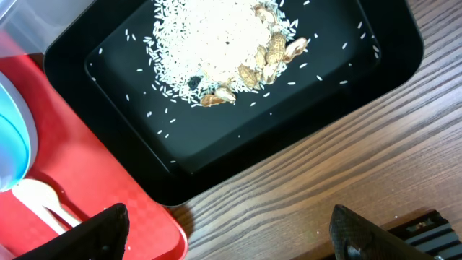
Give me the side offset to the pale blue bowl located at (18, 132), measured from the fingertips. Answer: Left by 24.0 centimeters
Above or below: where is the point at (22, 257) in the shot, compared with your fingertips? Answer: Below
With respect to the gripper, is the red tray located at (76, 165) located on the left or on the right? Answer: Left
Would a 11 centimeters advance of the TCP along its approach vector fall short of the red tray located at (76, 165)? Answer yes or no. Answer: Yes
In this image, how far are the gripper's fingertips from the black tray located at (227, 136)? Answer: 15.7 centimeters
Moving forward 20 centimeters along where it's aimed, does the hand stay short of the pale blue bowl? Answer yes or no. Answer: No
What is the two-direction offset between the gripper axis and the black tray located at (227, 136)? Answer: Left by 0.3 centimeters and down by 3.9 centimeters
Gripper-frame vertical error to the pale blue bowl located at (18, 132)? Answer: Down by 4.2 centimeters
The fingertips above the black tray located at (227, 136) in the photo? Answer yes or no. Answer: No
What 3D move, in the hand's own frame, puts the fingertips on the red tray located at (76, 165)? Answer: Left by 18.8 centimeters, down by 8.7 centimeters and forward by 16.7 centimeters
